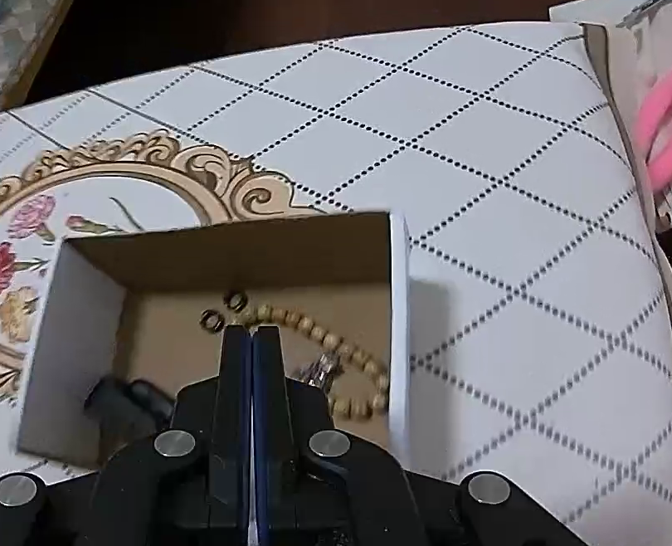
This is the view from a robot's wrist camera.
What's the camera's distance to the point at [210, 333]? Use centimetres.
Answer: Around 28.0 centimeters.
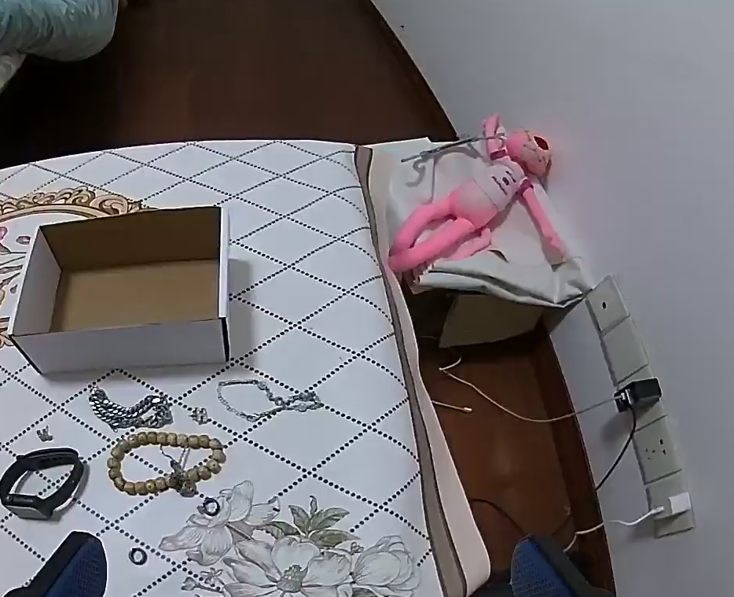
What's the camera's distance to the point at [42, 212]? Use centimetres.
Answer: Around 45.3 centimeters.
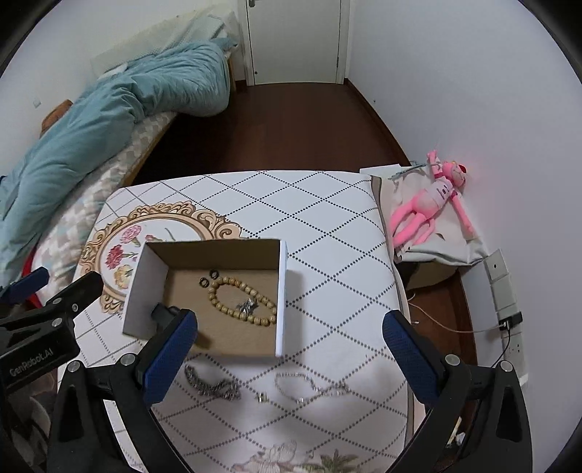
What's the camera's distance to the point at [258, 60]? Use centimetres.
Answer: Around 148.8 centimeters.
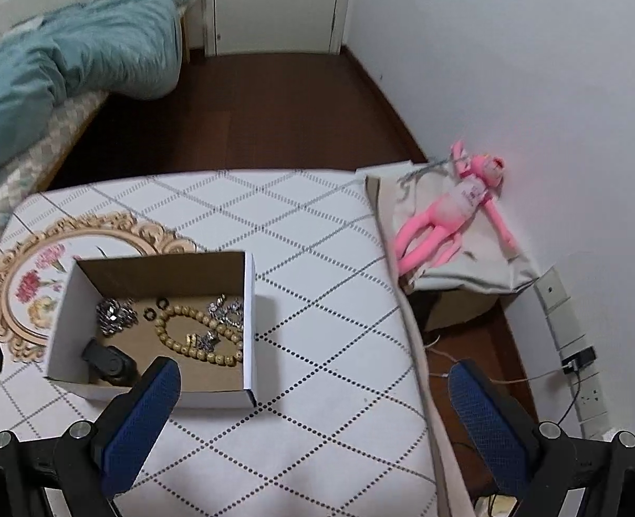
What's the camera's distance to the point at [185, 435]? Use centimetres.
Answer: Around 23.1 centimeters.
